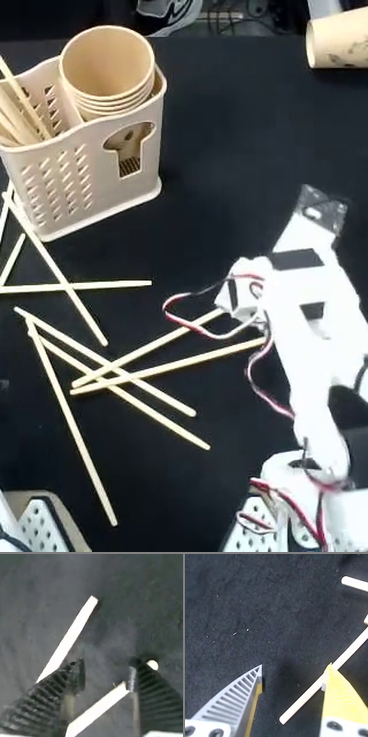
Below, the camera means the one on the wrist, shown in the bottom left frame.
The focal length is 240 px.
Is it the case that the slanting chopstick at x=95, y=710 is closer to the camera than the point at x=84, y=579?
[1] Yes
[2] No

2

i need the depth for the point at x=146, y=619
[1] 112 centimeters
[2] 54 centimeters
[3] 26 centimeters
[4] 12 centimeters

4

The slanting chopstick at x=95, y=710 is how far from the point at x=167, y=696?
[1] 4 centimeters
[2] 6 centimeters

2

distance camera the point at x=93, y=733
[1] 34 centimeters
[2] 16 centimeters
[3] 8 centimeters

2

